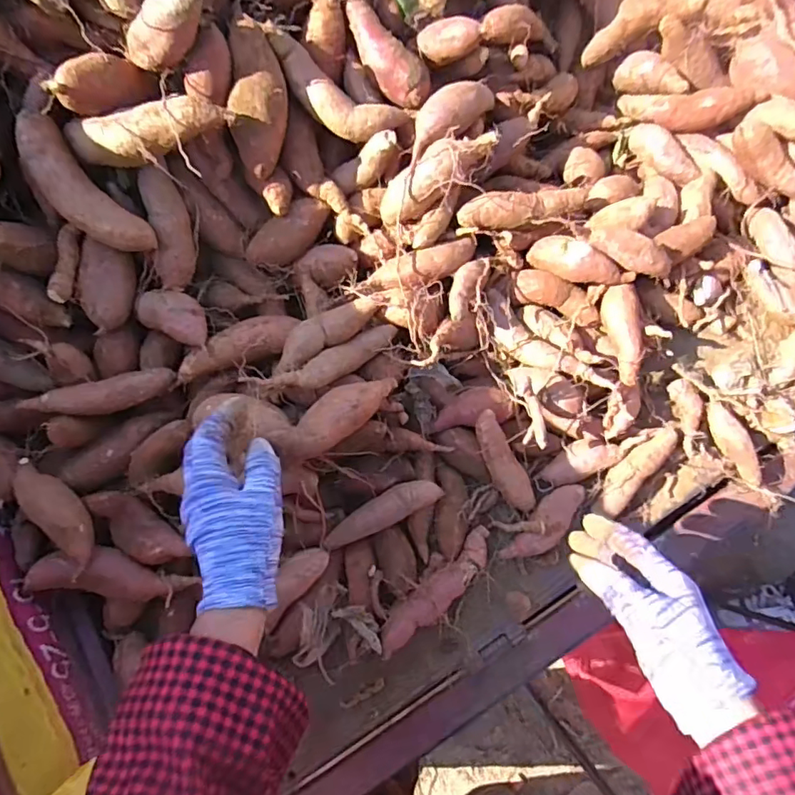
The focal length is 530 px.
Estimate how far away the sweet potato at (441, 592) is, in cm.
53.5
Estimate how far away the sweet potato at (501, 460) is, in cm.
54.8
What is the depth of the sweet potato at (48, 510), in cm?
50.1
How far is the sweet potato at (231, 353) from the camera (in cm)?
54.5
